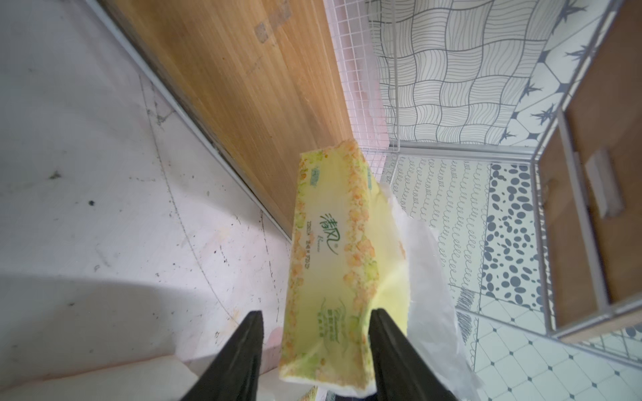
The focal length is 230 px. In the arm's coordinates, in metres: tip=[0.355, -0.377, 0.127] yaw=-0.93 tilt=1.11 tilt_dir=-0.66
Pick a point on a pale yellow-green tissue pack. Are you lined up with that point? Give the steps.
Pale yellow-green tissue pack: at (322, 357)
Going straight down, the gripper lands at: (165, 261)
Error right in the picture ≈ -0.002 m
Error up in the picture ≈ -0.014 m
Picture right, in the arm's axes = (cos(yaw), sin(yaw)) = (cos(-0.93), sin(-0.93)) = (0.598, -0.802)
Picture up, in the arm's axes = (-sin(yaw), cos(yaw)) = (0.802, 0.598)
Move = error right * picture right + error up * picture up = -0.002 * (0.598, -0.802) + (-0.014) * (0.802, 0.598) = (-0.012, -0.007) m
Goal = tip + move = (0.355, -0.377) + (-0.012, -0.007) = (0.343, -0.384) m
Distance to move = sqrt((-0.012)^2 + (-0.007)^2) = 0.014 m
Lined up (within 0.02 m)? 0.014 < 0.02, so yes
